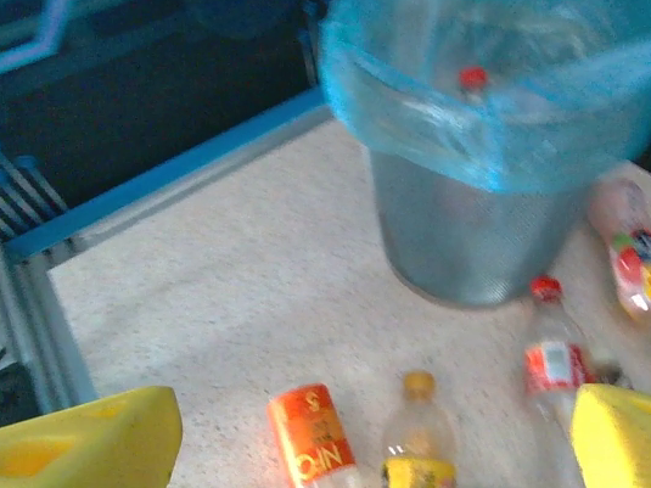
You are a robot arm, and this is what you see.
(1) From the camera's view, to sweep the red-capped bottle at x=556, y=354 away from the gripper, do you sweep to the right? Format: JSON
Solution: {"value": "yes"}
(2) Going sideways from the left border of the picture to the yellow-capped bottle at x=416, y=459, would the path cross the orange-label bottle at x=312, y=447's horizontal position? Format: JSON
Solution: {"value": "yes"}
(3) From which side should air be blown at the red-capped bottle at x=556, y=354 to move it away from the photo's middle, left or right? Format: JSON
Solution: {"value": "left"}
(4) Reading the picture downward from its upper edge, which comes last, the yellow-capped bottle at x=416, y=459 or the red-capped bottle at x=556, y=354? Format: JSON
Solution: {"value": "the yellow-capped bottle"}
